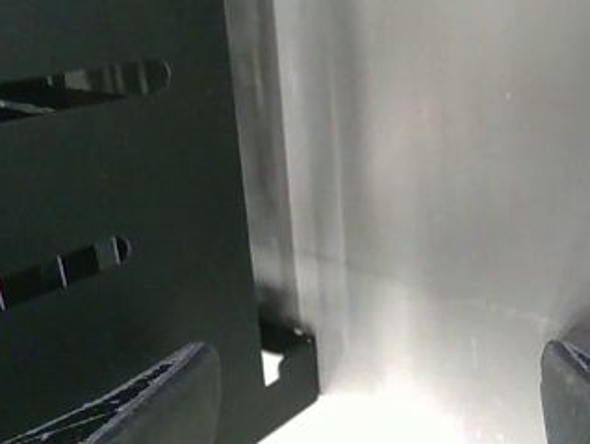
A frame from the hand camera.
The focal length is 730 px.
The scene depth at the spot at pixel [349, 348] is 187mm.
The scene depth at the spot at pixel [102, 52] is 136mm.
The scene depth at the spot at pixel [410, 78] is 150mm.
The scene depth at the spot at pixel [256, 391] is 181mm.
The scene depth at the spot at pixel [19, 300] is 136mm.
The scene depth at the spot at pixel [256, 60] is 179mm.
